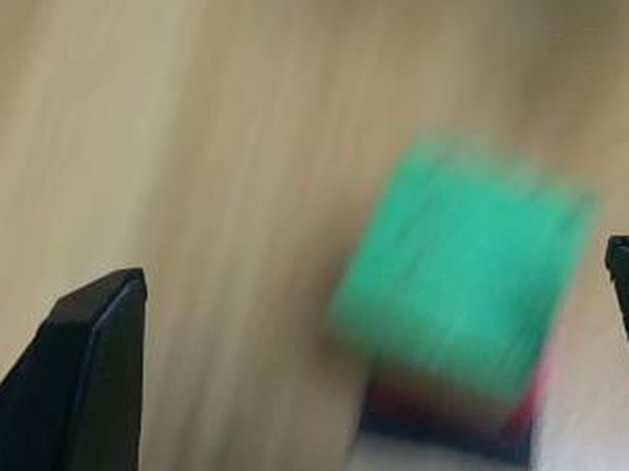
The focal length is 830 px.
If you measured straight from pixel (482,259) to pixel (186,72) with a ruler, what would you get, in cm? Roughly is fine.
14 cm
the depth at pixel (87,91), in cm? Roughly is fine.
29 cm
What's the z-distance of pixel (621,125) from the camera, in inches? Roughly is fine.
10 in
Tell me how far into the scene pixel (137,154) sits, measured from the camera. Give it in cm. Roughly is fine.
28 cm
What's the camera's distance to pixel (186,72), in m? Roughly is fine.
0.29 m
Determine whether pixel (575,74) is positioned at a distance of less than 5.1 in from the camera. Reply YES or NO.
NO
